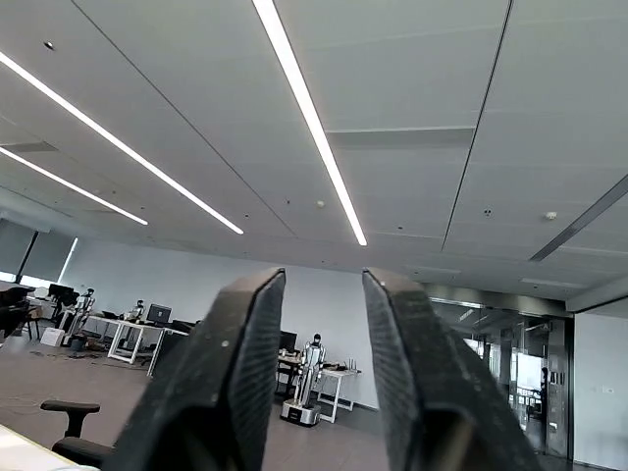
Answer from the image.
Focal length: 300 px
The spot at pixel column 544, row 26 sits 1.34 metres from the camera.
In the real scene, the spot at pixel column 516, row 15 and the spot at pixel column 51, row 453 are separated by 2.33 metres, point to point.
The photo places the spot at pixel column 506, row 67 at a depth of 1.55 metres.
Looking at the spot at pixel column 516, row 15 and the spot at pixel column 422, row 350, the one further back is the spot at pixel column 516, row 15.
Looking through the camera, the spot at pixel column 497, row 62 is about 1.55 metres away.
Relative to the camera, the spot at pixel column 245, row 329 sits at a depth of 0.06 metres.
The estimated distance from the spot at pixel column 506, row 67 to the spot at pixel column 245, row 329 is 2.06 metres.
